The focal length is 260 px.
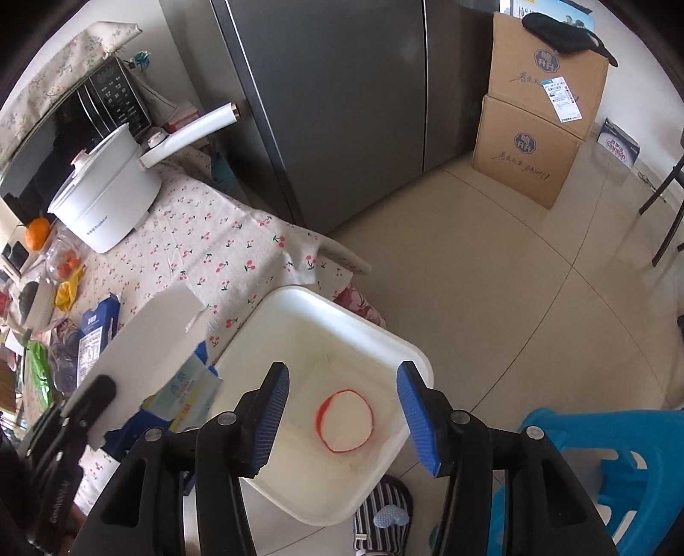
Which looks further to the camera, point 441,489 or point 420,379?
point 441,489

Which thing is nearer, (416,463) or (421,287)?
(416,463)

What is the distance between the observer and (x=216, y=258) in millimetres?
296

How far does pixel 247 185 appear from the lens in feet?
2.49

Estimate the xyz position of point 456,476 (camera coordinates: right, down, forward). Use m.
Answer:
(0.029, 0.044, 0.051)

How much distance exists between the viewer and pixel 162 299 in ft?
0.50

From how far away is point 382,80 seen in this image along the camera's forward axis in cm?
39.5

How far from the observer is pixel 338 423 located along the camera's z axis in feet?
1.21

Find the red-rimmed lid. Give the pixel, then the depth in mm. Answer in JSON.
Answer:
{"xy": [345, 420], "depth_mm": 368}

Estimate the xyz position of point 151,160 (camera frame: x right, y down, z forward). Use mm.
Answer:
(-354, -258, 336)

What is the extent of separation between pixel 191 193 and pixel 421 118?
1.864 ft

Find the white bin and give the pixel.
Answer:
[411, 355]

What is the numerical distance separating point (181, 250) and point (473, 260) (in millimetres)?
635

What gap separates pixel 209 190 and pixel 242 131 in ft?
0.70

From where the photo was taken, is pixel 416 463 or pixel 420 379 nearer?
pixel 420 379

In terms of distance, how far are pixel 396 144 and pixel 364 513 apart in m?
0.79

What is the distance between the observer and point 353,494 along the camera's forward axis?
8.44 inches

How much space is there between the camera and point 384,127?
49.7cm

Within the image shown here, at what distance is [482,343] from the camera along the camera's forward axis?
51.9cm
